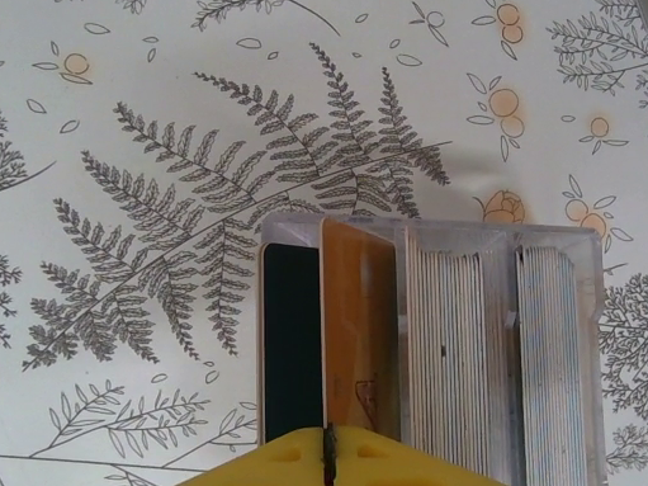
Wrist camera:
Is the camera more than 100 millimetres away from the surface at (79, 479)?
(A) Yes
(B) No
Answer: A
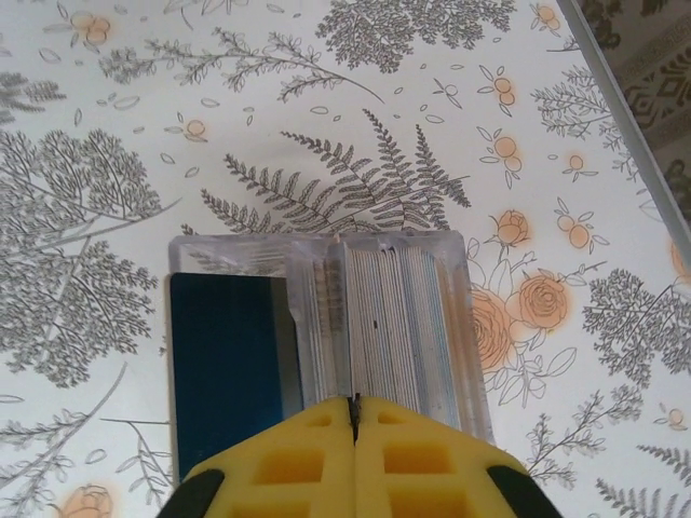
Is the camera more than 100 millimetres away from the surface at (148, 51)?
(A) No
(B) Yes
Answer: B
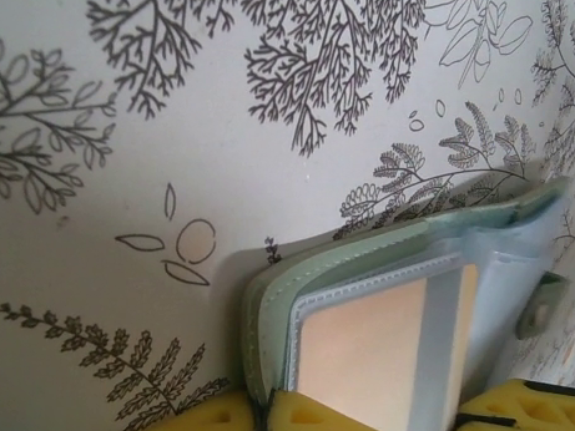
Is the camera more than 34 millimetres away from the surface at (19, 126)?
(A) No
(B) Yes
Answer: B
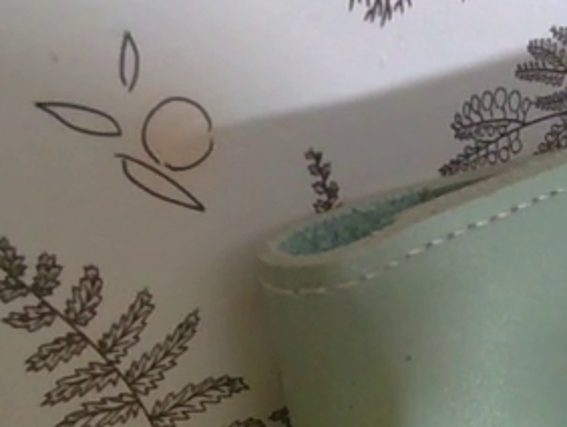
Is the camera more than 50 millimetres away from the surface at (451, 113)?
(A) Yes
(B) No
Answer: A
